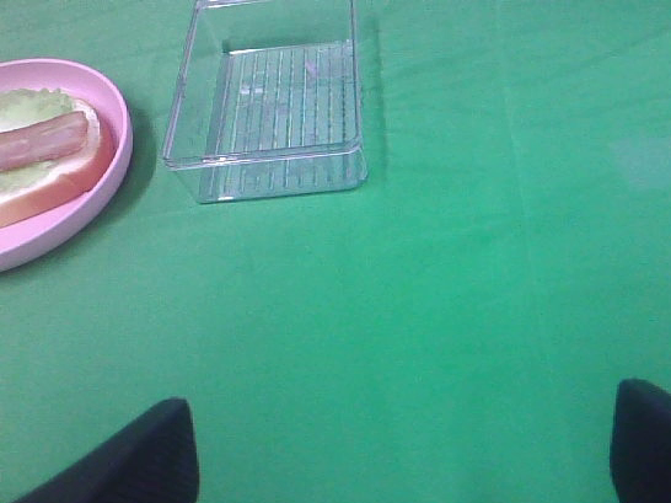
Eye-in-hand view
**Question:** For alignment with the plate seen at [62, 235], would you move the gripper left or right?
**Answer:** I'm going with left.

